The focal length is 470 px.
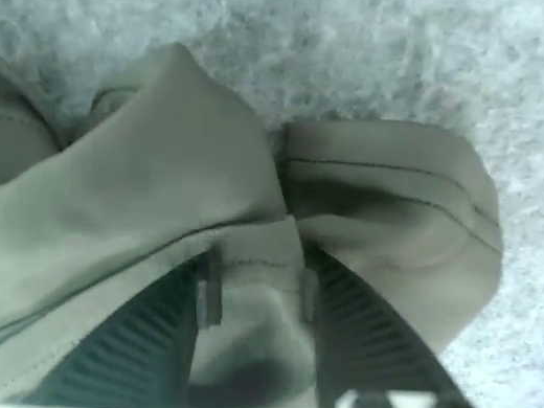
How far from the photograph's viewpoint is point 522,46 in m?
0.136

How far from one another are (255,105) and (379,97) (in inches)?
1.43

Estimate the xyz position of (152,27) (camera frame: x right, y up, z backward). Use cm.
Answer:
(-3.2, 4.7, -12.3)

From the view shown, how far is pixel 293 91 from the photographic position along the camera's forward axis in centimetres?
13.7

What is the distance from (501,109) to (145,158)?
0.357 feet

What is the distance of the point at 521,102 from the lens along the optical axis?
14.5 centimetres

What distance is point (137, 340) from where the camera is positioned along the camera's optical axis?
0.097m

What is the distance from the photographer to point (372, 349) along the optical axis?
9.6 cm

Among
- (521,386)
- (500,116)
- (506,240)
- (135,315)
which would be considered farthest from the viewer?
(521,386)

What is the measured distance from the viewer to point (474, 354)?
206 millimetres

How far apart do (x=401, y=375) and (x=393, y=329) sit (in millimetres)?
14

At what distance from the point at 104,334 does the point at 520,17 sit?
13.3 centimetres

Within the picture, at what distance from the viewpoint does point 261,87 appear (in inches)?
5.32

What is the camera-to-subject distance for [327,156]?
12.8 cm

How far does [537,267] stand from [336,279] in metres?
0.104

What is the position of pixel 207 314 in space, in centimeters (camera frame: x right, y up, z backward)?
(-1.6, -2.8, -12.0)

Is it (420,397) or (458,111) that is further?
(458,111)

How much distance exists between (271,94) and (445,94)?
0.169 ft

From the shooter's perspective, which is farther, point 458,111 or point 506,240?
point 506,240

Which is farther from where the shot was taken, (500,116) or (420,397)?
(500,116)

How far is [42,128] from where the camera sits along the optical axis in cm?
12.2

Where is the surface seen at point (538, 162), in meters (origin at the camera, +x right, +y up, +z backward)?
(0.086, 0.013, -0.157)

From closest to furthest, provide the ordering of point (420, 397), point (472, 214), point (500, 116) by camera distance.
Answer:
point (420, 397), point (472, 214), point (500, 116)
